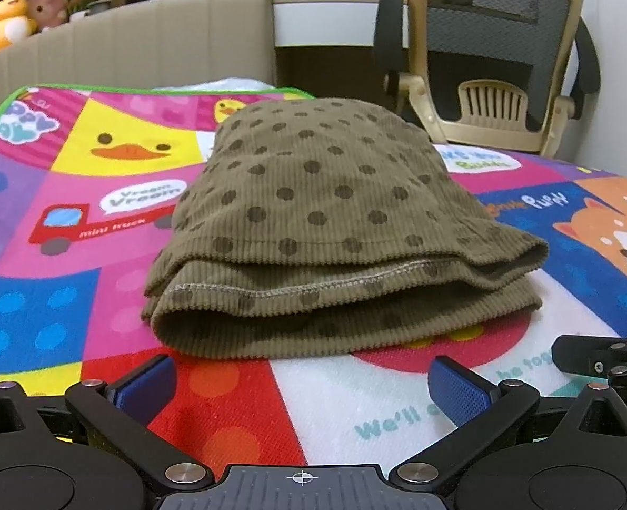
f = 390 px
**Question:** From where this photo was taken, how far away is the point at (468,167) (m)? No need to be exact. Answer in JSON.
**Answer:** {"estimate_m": 0.39}

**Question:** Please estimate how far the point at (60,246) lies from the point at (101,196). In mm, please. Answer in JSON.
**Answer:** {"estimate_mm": 104}

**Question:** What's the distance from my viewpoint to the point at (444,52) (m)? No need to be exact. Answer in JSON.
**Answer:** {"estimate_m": 0.86}

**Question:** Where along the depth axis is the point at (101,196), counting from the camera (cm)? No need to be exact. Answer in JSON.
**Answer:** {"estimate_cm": 36}

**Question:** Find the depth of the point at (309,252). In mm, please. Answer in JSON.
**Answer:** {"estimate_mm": 186}

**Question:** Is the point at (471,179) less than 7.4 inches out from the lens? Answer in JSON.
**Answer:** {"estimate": false}

